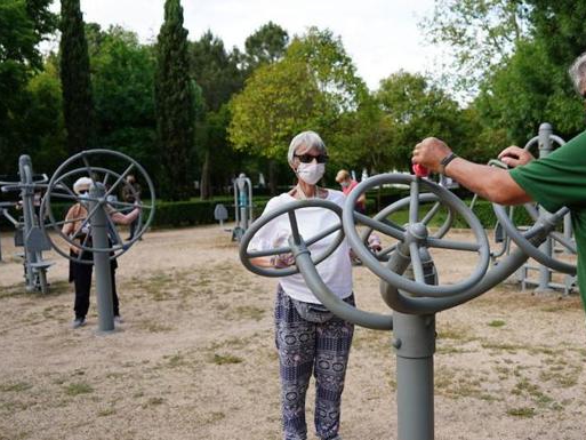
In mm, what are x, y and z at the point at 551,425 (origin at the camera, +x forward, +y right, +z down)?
(3200, 1367, 1088)

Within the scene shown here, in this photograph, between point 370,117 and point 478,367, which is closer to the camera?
point 478,367

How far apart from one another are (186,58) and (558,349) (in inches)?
783

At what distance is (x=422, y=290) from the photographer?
4.19 ft

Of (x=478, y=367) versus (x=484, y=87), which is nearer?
(x=478, y=367)

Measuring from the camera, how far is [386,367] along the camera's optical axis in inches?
167

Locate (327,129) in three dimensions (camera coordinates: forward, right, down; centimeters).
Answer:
(2252, 127, -335)

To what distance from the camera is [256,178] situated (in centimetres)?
4977

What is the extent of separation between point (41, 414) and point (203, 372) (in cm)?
111

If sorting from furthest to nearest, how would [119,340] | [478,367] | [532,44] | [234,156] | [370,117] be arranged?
[234,156] > [370,117] > [532,44] > [119,340] > [478,367]

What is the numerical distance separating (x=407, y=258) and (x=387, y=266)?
0.17 ft

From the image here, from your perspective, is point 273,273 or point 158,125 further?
point 158,125

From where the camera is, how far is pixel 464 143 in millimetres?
25094

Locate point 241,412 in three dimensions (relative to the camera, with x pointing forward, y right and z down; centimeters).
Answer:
(355, -30, 112)

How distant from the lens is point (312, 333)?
2554 mm

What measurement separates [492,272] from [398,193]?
2631 centimetres

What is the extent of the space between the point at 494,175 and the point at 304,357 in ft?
4.70

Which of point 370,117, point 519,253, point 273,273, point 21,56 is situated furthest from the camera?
point 370,117

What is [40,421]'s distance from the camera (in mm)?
3555

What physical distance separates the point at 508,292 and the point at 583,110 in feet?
18.5

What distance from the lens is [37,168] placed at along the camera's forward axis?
24318 mm

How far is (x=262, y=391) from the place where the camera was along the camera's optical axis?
3.88 meters

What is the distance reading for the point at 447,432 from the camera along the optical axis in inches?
124
